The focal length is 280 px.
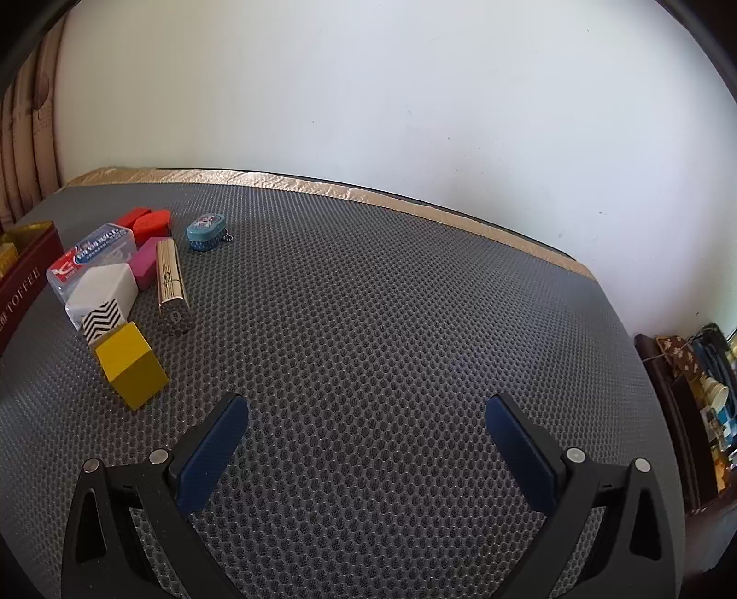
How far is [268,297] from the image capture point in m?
0.204

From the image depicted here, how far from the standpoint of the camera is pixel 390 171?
0.395 m

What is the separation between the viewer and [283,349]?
0.174 metres

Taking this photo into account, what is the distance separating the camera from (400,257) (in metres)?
0.278

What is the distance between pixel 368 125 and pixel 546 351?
1.228ft

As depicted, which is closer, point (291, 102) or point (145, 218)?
point (145, 218)

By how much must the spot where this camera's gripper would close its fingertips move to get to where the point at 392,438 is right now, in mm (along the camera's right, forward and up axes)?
(13, 17, -31)

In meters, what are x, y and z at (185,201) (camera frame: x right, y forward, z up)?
(-0.239, 0.298, 0.151)

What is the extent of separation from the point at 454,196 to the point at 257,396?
40.5cm

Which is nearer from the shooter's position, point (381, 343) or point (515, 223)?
point (381, 343)

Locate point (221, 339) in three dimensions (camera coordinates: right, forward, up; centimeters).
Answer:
(-9.5, 16.9, -1.6)

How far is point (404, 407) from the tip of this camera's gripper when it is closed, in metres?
0.043

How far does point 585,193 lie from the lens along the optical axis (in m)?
0.349

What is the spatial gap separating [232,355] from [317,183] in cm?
30.7

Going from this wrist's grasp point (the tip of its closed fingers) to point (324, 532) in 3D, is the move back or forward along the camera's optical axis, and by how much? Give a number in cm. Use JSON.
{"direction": "back", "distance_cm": 2.6}

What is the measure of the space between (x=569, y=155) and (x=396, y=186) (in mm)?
303

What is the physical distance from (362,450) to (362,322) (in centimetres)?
9.3

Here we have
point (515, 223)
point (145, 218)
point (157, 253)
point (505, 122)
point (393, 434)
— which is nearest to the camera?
point (393, 434)

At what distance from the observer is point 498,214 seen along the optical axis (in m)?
0.413

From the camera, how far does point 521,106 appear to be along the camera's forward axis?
0.289 m

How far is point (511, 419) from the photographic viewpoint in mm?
84

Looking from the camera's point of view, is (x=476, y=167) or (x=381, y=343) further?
(x=476, y=167)

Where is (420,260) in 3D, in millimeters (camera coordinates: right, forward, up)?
(56, 283, 56)

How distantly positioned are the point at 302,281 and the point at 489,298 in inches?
6.91

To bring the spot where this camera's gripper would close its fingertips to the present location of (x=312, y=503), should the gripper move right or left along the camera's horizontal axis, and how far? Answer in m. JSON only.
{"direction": "left", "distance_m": 0.027}

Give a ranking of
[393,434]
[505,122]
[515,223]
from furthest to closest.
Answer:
[515,223], [505,122], [393,434]

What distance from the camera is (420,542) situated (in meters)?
0.106
